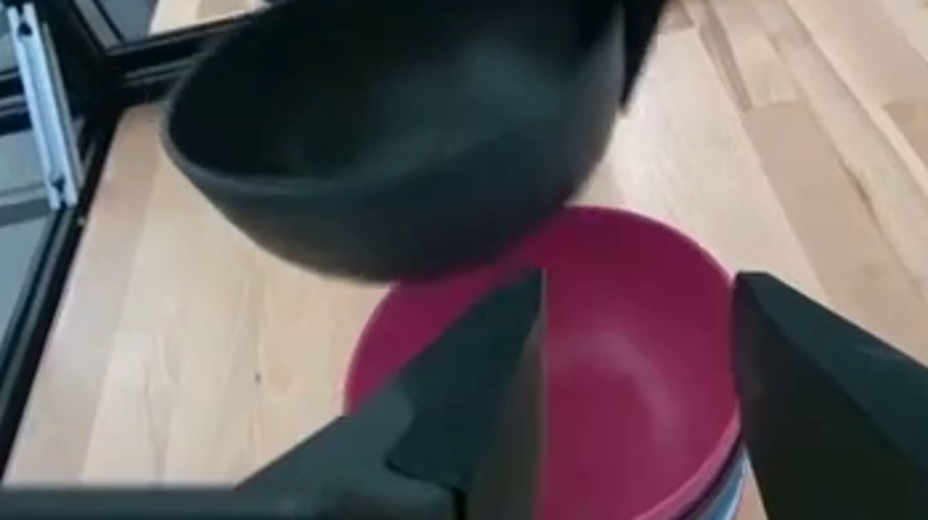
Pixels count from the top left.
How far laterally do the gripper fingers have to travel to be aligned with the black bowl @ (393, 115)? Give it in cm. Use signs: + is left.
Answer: +8.0
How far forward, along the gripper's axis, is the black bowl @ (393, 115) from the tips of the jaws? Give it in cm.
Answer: 22.3
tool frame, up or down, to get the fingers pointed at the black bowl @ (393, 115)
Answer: down
